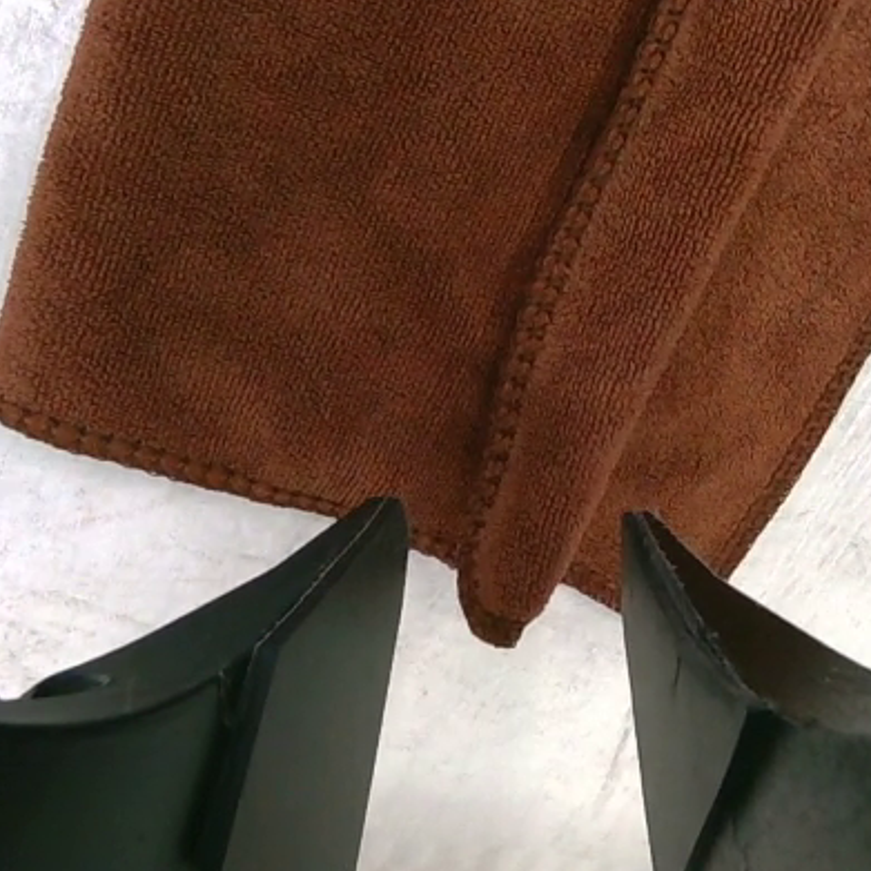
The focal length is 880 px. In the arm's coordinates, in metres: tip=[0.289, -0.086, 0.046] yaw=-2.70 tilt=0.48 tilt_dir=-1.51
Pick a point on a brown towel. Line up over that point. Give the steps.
Brown towel: at (515, 210)
Going straight down, the gripper lands at: (493, 469)
Error right in the picture: about 0.006 m
Error up in the picture: about 0.048 m
Picture right, in the arm's axes = (cos(yaw), sin(yaw)) = (cos(-2.70), sin(-2.70)) = (-0.904, -0.427)
Picture up, in the arm's axes = (-sin(yaw), cos(yaw)) = (0.427, -0.904)
Move = error right * picture right + error up * picture up = 0.006 * (-0.904, -0.427) + 0.048 * (0.427, -0.904) = (0.015, -0.046) m
Target = tip + move = (0.289, -0.086) + (0.015, -0.046) = (0.304, -0.132) m
Length of the move = sqrt(0.015^2 + (-0.046)^2) = 0.048 m
Lined up to begin with (within 0.02 m)? 0.048 >= 0.02, so no
